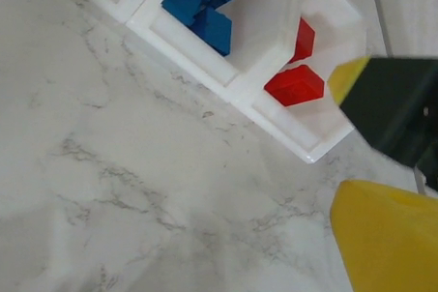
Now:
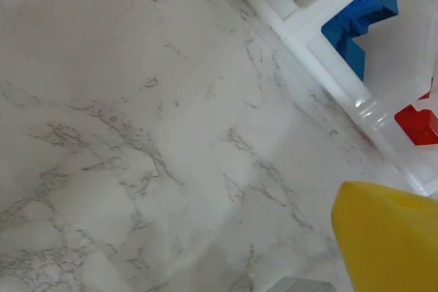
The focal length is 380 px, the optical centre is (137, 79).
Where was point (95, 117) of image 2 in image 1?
out of view
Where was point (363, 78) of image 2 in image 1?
[227, 52]
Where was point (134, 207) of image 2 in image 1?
out of view
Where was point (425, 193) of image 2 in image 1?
[312, 160]
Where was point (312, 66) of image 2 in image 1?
[162, 49]
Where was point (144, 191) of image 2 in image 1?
out of view
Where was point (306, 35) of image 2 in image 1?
[146, 15]
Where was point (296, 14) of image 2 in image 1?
out of view
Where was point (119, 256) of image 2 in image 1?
out of view
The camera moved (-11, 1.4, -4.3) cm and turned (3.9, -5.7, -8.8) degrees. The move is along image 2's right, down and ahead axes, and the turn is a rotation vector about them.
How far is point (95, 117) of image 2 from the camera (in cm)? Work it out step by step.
Match in image 1: out of view, so can't triangulate
Estimated depth ~ 25.7 cm
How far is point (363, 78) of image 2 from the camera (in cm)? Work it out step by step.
Match in image 1: (227, 52)
Lens distortion: small
Corrected for the turn = (227, 52) rotated by (-3.9, 5.7, 8.8) degrees = (269, 95)
Disparity in x = 269 - 363 = -94 px
Pixels from centre = 269 - 137 = 132 px
Depth = (focal length * move right - pixels from centre * move ahead) / disparity = (380 * (-11) - 132 * (-4.3)) / (-94) = (-4180 - (-567.6)) / (-94) = -3612.4 / (-94) = 38.4 cm
